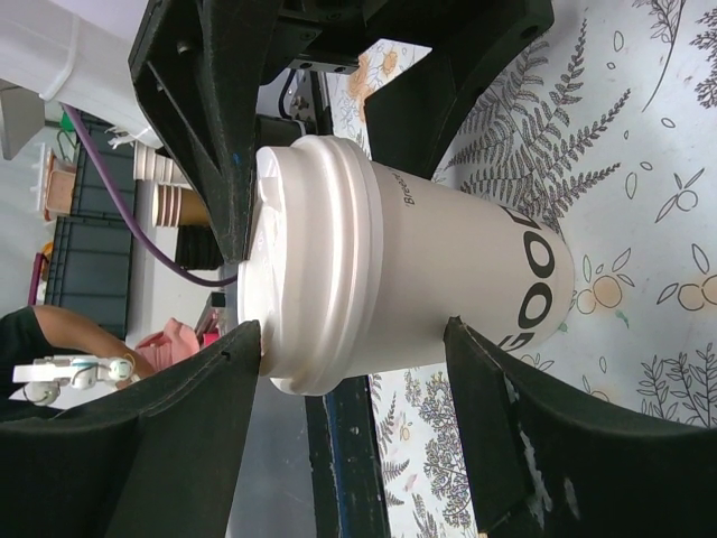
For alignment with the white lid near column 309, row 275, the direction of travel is left.
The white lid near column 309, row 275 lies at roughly twelve centimetres from the camera.
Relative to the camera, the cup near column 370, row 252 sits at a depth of twelve centimetres.
